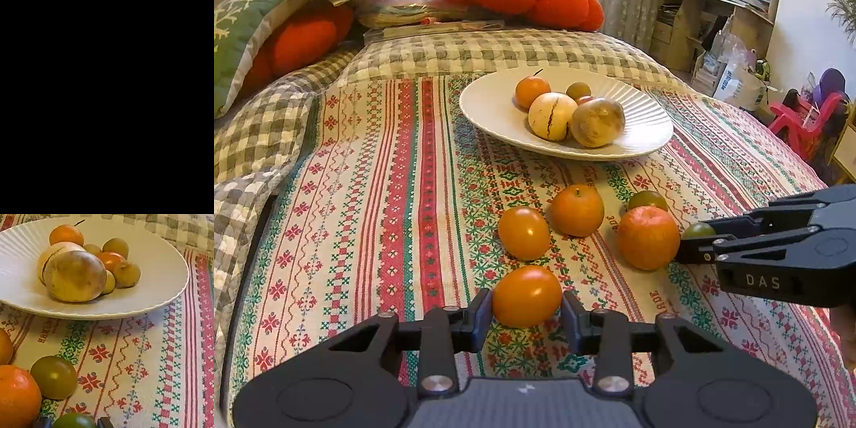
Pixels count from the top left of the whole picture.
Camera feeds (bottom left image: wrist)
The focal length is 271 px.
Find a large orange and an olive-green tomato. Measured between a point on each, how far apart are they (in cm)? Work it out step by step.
Large orange: at (6, 400), depth ≈ 14.9 cm
Olive-green tomato: at (54, 377), depth ≈ 17.5 cm
Gap in the image plane ≈ 2.8 cm
Depth gap = 17.5 − 14.9 = 2.6 cm
Total distance = √(gap in the image plane² + depth gap²) = √(2.8² + 2.6²) = 3.8 cm
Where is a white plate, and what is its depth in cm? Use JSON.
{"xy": [3, 266], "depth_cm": 25.4}
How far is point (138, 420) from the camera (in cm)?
17.6
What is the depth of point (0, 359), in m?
0.189
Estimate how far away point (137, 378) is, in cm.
19.8
